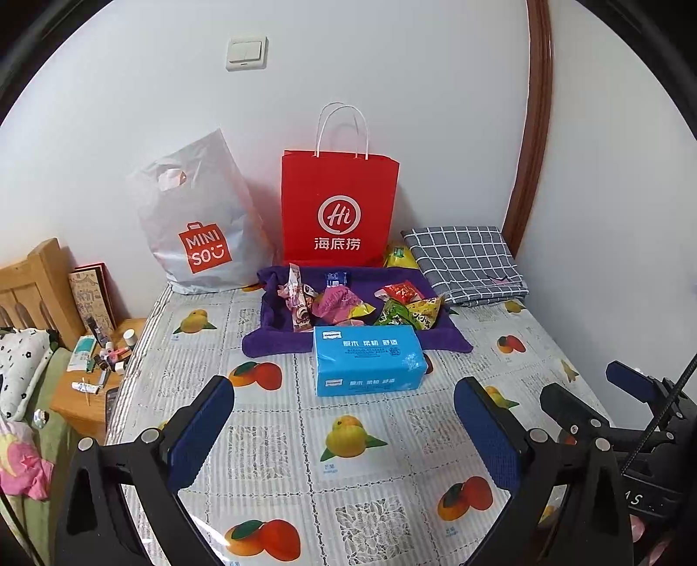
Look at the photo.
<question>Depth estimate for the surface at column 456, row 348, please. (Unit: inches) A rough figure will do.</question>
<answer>The surface at column 456, row 348 sits about 18 inches away.</answer>
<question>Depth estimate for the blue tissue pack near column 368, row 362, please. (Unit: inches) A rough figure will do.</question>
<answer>The blue tissue pack near column 368, row 362 sits about 14 inches away.</answer>
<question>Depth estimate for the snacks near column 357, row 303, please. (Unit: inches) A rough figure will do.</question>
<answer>The snacks near column 357, row 303 sits about 18 inches away.</answer>
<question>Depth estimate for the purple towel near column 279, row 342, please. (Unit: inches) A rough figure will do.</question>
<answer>The purple towel near column 279, row 342 sits about 16 inches away.</answer>
